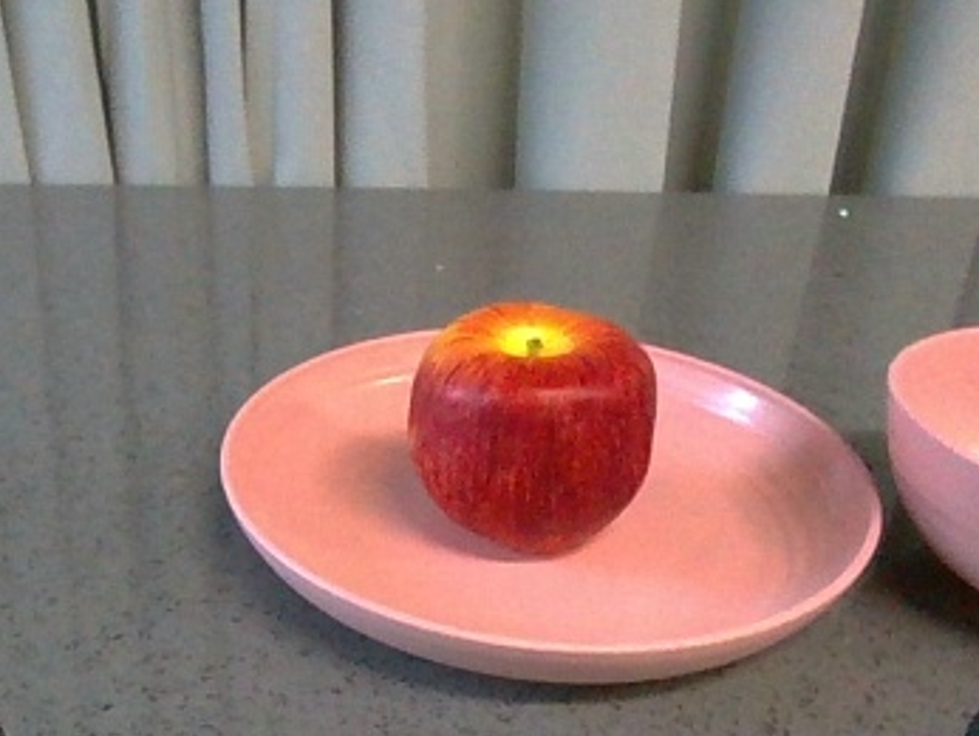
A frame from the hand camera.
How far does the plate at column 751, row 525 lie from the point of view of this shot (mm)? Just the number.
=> 350
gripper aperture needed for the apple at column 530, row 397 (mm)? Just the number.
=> 67
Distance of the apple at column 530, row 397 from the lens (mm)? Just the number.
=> 299
